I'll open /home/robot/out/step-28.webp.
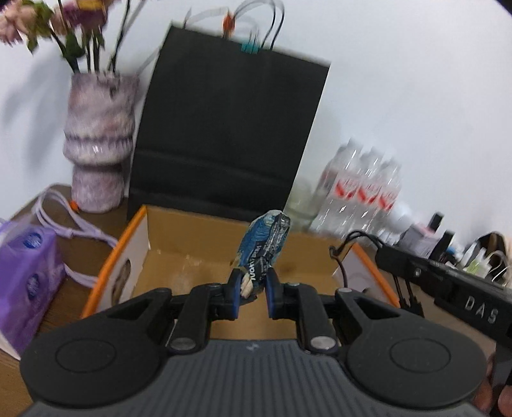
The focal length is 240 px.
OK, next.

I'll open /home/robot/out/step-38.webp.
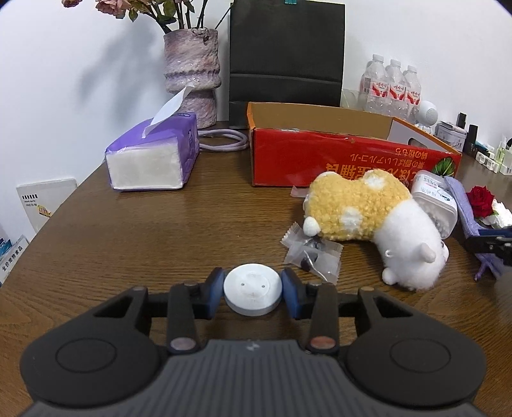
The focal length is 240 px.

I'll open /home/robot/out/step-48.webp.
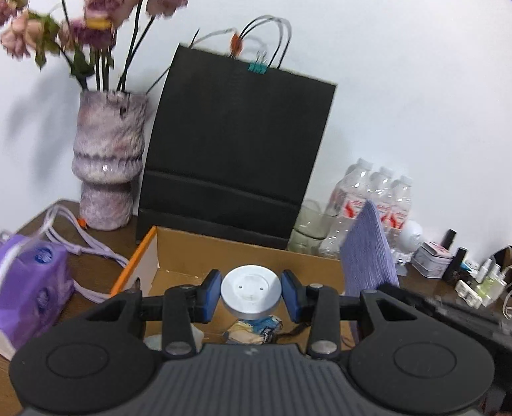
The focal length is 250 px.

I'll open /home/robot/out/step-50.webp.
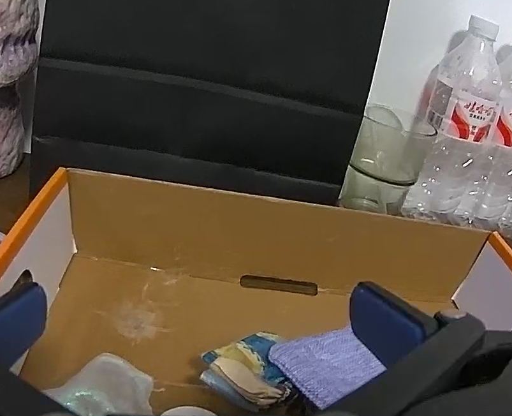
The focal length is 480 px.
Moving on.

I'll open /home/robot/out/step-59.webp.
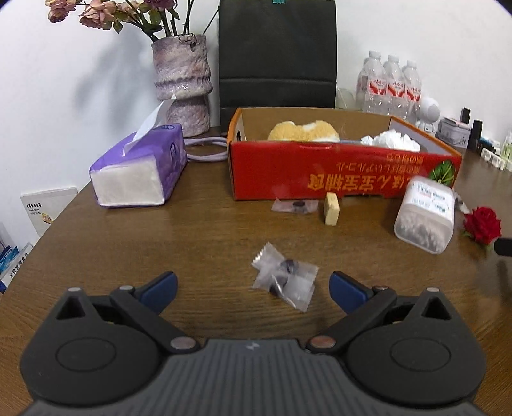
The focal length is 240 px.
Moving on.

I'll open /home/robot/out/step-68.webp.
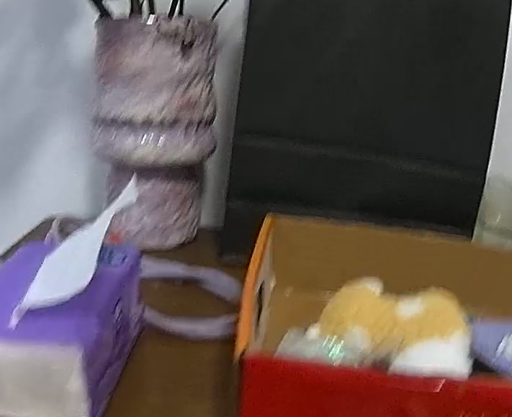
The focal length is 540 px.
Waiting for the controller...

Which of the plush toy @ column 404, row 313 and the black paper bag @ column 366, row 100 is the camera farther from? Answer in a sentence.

The black paper bag is further.

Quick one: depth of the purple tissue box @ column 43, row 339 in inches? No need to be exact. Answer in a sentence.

The camera is 11 inches from the purple tissue box @ column 43, row 339.

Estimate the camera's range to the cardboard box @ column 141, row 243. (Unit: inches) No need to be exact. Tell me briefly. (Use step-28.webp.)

Somewhere near 11 inches.

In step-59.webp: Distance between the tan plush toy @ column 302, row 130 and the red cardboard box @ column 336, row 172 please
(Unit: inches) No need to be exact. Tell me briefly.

Best guess: 4 inches.

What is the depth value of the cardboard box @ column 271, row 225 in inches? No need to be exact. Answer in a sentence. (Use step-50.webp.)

The cardboard box @ column 271, row 225 sits about 13 inches away.

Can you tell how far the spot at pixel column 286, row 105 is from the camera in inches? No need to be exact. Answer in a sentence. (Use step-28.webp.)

The depth is 13 inches.

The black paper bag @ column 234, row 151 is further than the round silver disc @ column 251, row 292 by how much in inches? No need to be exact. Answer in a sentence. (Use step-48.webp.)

The black paper bag @ column 234, row 151 sits 9 inches further back.

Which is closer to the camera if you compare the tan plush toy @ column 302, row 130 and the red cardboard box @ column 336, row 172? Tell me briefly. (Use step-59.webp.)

The red cardboard box, I think.

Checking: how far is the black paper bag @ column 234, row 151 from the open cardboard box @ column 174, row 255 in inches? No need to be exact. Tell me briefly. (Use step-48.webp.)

7 inches or so.

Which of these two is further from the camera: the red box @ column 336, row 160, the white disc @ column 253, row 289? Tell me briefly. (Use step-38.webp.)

the red box

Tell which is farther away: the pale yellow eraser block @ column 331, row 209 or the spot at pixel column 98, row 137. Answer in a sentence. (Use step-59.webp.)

The more distant is the spot at pixel column 98, row 137.

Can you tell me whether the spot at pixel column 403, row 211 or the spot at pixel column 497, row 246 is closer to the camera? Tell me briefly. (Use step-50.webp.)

The spot at pixel column 497, row 246, I think.

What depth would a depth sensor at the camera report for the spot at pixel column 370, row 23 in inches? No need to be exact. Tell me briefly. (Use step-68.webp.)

19 inches, roughly.

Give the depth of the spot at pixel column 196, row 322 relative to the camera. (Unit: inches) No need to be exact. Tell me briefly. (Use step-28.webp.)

Close to 3 inches.

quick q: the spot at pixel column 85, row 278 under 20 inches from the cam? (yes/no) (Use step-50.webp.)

yes

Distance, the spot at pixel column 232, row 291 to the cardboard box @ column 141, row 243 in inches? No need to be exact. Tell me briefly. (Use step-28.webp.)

Roughly 9 inches.

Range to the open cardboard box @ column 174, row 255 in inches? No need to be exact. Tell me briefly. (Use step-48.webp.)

Around 13 inches.

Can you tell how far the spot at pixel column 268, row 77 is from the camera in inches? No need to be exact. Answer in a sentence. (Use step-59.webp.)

I'd say 18 inches.

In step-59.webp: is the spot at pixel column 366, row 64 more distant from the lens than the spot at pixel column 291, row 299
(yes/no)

yes

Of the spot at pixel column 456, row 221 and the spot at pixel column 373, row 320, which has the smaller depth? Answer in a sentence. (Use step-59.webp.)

The spot at pixel column 373, row 320 is closest.

